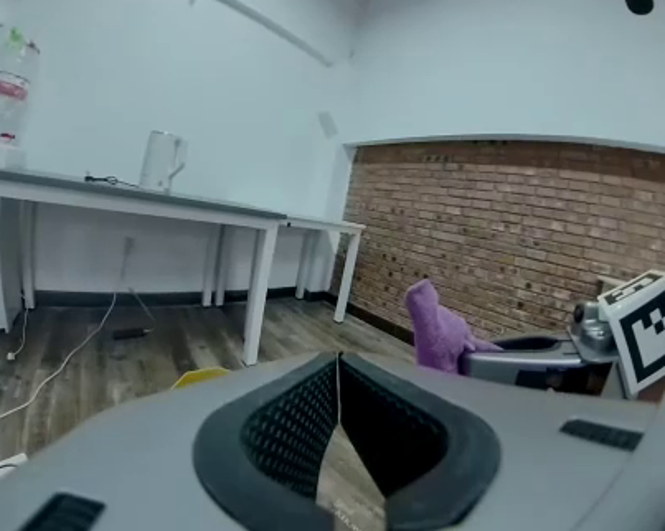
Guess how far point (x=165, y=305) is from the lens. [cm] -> 147.3 centimetres
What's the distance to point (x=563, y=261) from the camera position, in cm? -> 106.1 centimetres
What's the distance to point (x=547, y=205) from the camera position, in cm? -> 110.5 centimetres
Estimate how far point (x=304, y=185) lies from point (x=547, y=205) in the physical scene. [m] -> 1.681 metres
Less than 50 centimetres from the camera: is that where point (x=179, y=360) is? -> no
